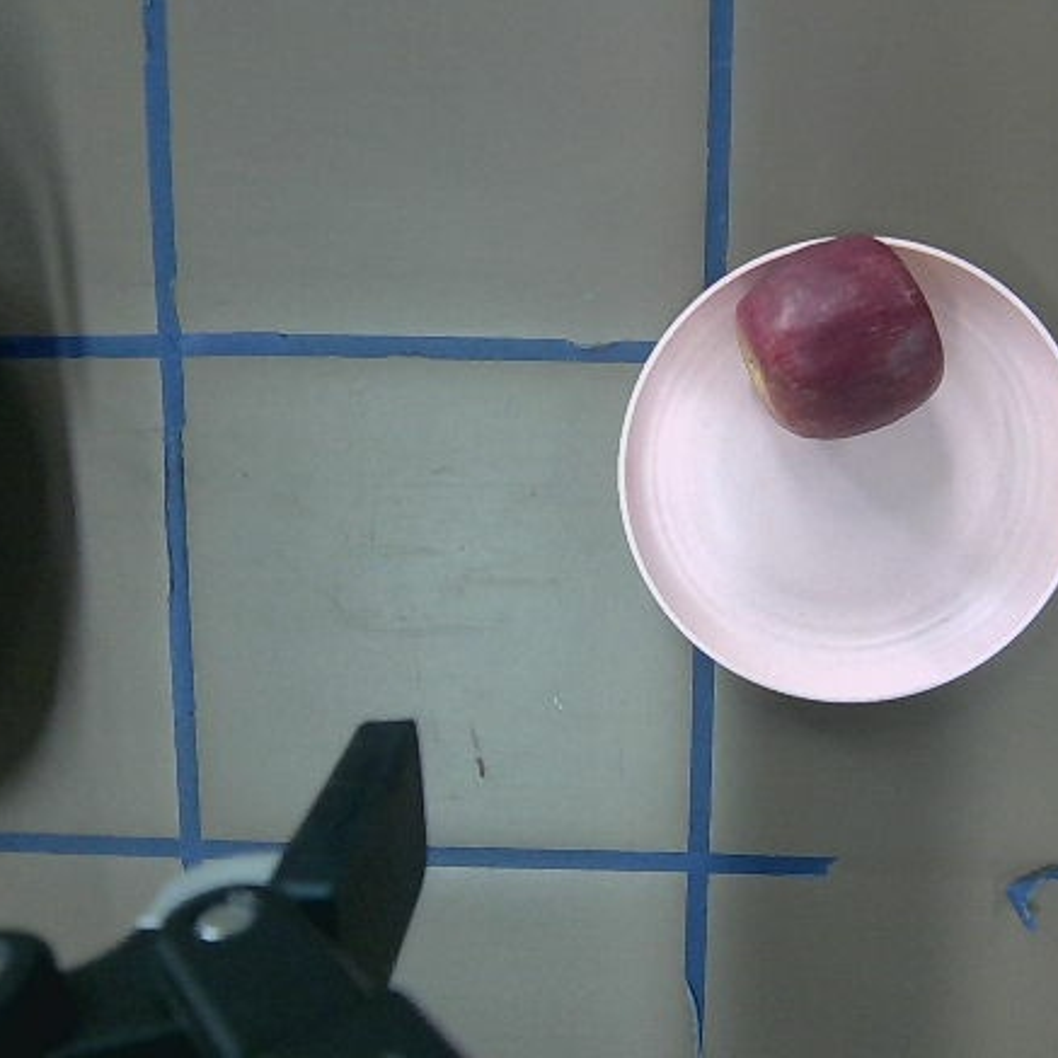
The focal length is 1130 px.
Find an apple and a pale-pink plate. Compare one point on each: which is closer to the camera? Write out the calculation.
Apple: pixel (838, 332), depth: about 41.5 cm
Pale-pink plate: pixel (860, 567), depth: about 50.3 cm
Compare the depths: 41.5 < 50.3
Closer to the camera: apple
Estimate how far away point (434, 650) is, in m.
0.517
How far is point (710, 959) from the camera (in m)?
0.537
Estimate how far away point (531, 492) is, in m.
0.506
